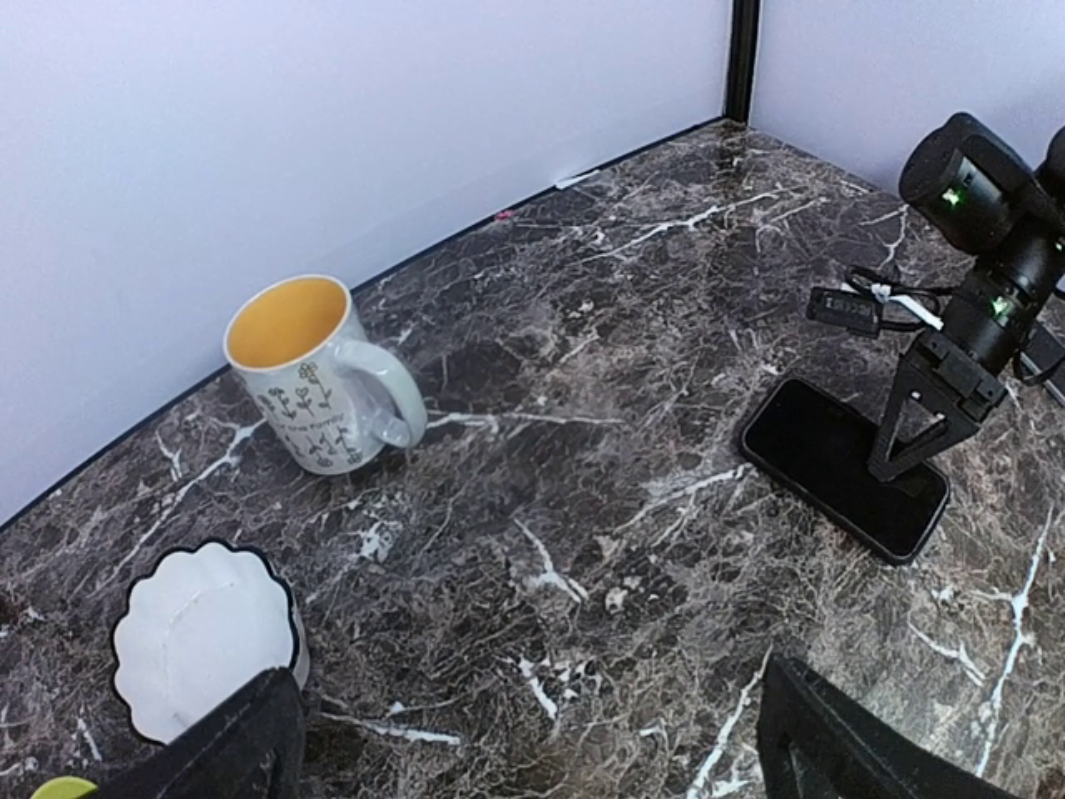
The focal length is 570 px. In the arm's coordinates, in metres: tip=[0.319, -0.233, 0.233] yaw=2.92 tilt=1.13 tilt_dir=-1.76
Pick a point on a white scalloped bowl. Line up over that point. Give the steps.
White scalloped bowl: pixel (202, 635)
Going straight down, the gripper lands at: (564, 776)
Gap right in the image ≈ -0.232 m
Gap up in the image ≈ 0.074 m
Image right, in the arm's axes = (cos(yaw), sin(yaw)) = (cos(2.92), sin(2.92)) = (-0.976, 0.220)
Image up, in the arm's axes = (-sin(yaw), cos(yaw)) = (-0.220, -0.976)
Move = gap right · image right + gap up · image up = -0.232 · (-0.976, 0.220) + 0.074 · (-0.220, -0.976) = (0.210, -0.123) m
Goal = tip + move = (0.319, -0.233) + (0.210, -0.123) = (0.529, -0.356) m
Length of the move = √(0.210² + (-0.123)²) = 0.243 m
Already lined up (within 0.02 m)? 0.243 ≥ 0.02, so no
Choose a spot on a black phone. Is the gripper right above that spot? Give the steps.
Black phone: pixel (841, 461)
Going straight down, the gripper lands at: (564, 776)
Gap right in the image ≈ 0.202 m
Gap up in the image ≈ 0.179 m
Image right, in the arm's axes = (cos(yaw), sin(yaw)) = (cos(2.92), sin(2.92)) = (-0.976, 0.220)
Image up, in the arm's axes = (-sin(yaw), cos(yaw)) = (-0.220, -0.976)
Move = gap right · image right + gap up · image up = 0.202 · (-0.976, 0.220) + 0.179 · (-0.220, -0.976) = (-0.237, -0.130) m
Goal = tip + move = (0.319, -0.233) + (-0.237, -0.130) = (0.082, -0.363) m
Length of the move = √((-0.237)² + (-0.130)²) = 0.270 m
Lined up (within 0.02 m)? 0.270 ≥ 0.02, so no
